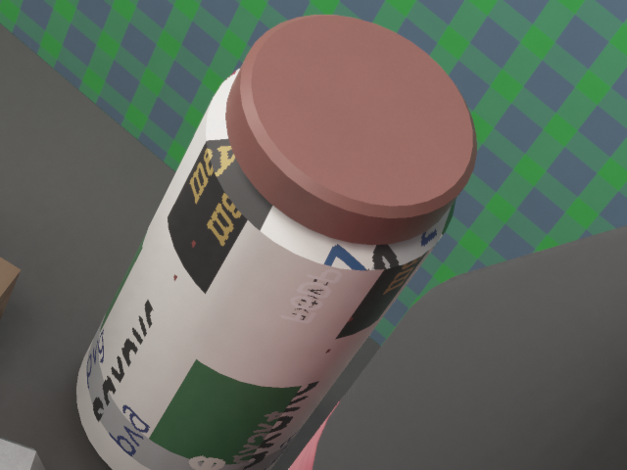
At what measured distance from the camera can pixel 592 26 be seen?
850 mm

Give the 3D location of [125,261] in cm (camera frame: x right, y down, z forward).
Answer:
(-5.9, 0.8, 54.6)

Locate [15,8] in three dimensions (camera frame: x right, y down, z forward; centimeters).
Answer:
(-18.8, -14.3, 109.5)

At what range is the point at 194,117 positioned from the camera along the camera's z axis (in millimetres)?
1056

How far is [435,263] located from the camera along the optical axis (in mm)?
1006

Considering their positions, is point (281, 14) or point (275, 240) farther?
point (281, 14)

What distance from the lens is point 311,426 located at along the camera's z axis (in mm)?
536

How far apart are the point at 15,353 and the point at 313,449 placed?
0.604 feet

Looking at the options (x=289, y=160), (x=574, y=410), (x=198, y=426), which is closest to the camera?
(x=574, y=410)

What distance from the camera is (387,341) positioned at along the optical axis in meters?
0.33

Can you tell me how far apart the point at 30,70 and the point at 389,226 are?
0.22m

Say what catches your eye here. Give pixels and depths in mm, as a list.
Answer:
- jar (276, 247): 401 mm

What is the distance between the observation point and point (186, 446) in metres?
0.47

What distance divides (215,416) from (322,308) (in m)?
0.06

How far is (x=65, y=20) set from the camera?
1074 millimetres

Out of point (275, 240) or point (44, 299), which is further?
point (44, 299)

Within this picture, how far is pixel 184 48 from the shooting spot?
3.367 feet

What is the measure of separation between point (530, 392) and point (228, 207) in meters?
0.13
